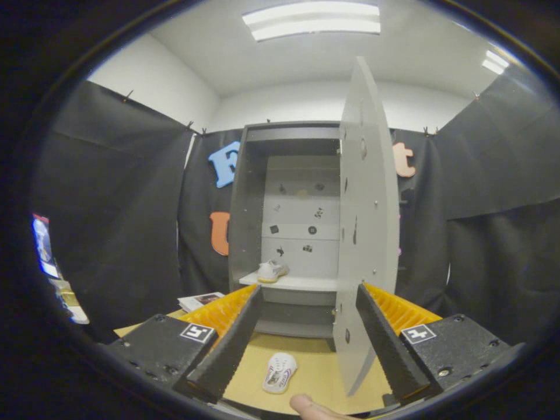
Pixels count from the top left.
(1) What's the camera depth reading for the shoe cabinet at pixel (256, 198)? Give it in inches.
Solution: 31.6 inches
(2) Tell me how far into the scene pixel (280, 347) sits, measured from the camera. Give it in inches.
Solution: 21.2 inches
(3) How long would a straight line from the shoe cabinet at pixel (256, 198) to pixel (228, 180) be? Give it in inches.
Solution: 21.2 inches
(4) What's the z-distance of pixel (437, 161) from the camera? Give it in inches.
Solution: 34.9 inches
